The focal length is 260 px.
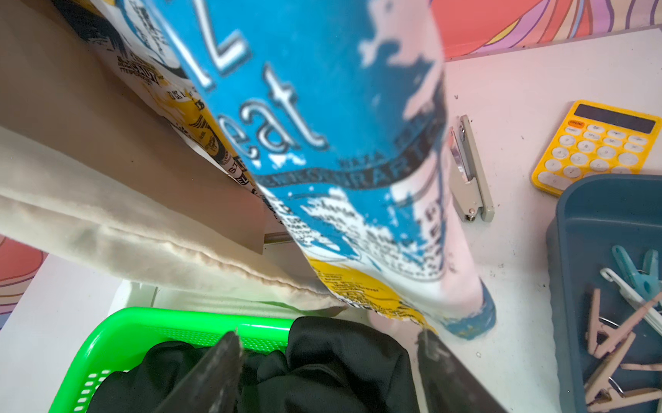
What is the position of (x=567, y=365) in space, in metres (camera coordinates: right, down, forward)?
(0.195, 0.122, 0.219)

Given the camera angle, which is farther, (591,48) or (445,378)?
(591,48)

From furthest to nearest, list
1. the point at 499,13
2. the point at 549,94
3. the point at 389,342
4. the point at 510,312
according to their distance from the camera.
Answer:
the point at 499,13 > the point at 549,94 > the point at 510,312 > the point at 389,342

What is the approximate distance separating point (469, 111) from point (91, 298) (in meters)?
0.730

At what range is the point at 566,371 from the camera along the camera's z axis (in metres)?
0.223

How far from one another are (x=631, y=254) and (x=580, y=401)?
6.92 inches

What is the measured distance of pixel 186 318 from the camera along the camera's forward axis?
0.929 feet

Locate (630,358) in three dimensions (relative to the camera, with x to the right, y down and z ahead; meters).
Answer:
(0.270, 0.127, 0.241)

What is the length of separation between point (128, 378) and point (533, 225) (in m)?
0.508

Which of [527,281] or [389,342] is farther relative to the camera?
[527,281]

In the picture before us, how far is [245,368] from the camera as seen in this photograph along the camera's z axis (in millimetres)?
304

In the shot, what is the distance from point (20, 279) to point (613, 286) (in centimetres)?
101.7

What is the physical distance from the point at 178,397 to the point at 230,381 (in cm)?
2.1

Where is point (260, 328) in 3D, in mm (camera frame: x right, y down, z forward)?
(-70, 113, 258)

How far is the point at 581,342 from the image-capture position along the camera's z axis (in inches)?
10.12

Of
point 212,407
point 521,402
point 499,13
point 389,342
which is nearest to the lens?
point 212,407

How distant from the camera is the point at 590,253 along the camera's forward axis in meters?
0.288

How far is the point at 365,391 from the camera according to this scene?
8.25 inches

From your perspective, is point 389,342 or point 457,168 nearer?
point 389,342

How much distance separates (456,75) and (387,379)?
0.472m

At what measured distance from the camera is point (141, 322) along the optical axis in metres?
0.303

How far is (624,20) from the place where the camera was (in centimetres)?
42.0

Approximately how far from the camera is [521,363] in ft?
0.876
